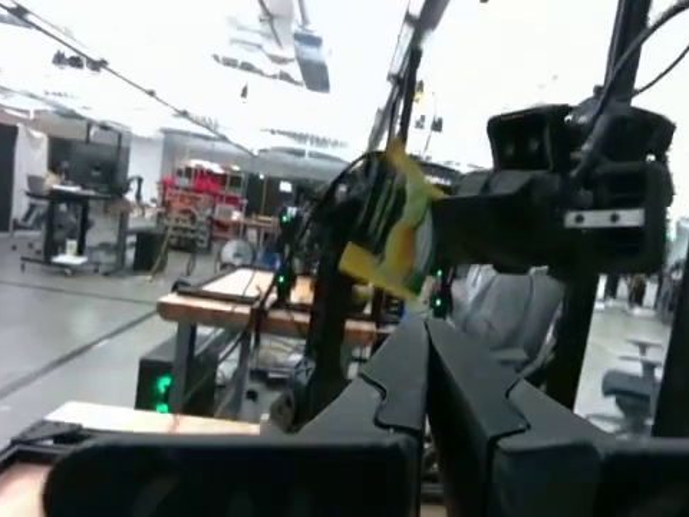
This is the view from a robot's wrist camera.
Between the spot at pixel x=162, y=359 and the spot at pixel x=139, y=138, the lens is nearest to the spot at pixel x=162, y=359.
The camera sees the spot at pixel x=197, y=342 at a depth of 1.94 metres.
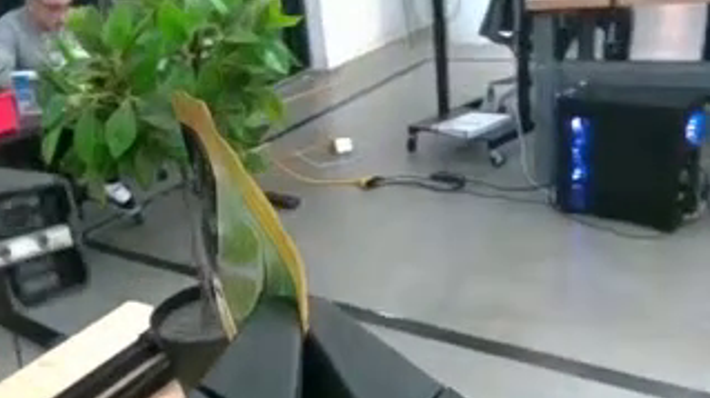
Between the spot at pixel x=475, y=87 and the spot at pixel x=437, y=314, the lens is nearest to the spot at pixel x=437, y=314.
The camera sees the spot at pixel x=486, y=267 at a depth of 2.80 metres.
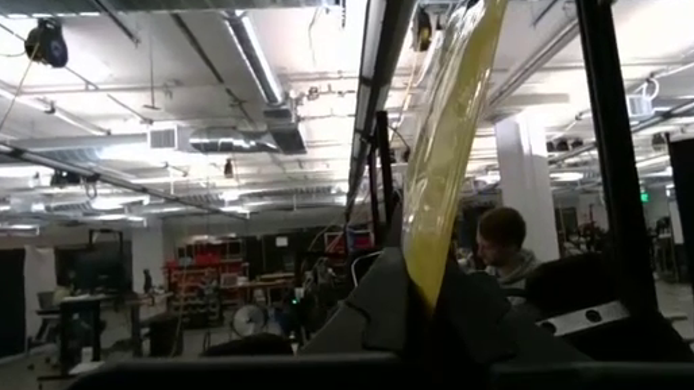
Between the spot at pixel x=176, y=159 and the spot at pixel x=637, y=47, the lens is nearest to the spot at pixel x=637, y=47.
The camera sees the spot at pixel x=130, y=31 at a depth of 2.68 metres.
